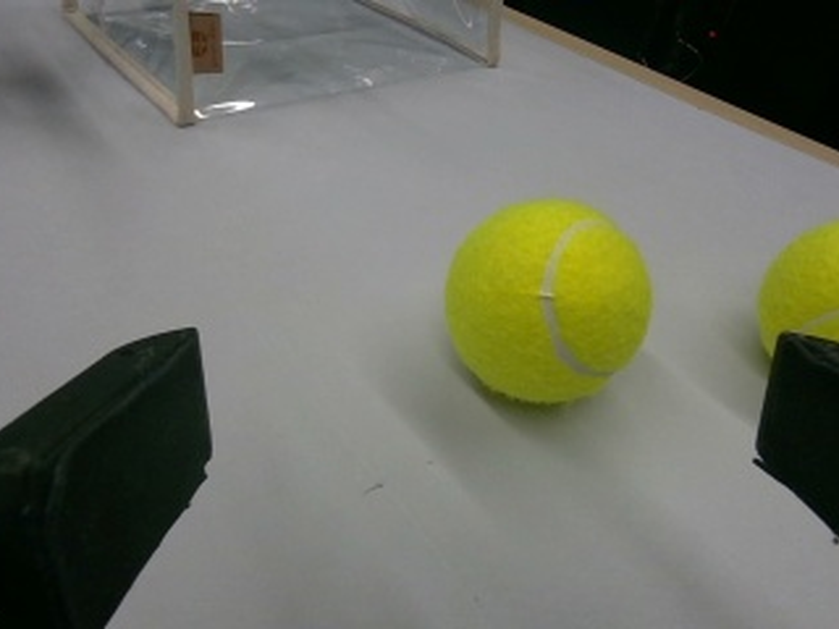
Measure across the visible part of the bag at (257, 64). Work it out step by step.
Physical size ~ 27.1 cm
Edge pixels: (111, 64), (496, 64)
Size in the image = 496 - 111 = 385 px
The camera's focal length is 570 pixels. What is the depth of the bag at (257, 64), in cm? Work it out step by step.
Depth = focal length * physical size / size in the image = 570 * 27.1 / 385 = 40.1 cm
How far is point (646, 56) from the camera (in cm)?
162.9
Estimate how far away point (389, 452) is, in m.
0.180
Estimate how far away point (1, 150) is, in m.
0.282
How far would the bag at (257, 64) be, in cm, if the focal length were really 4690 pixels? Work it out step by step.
Depth = focal length * physical size / size in the image = 4690 * 27.1 / 385 = 330.1 cm
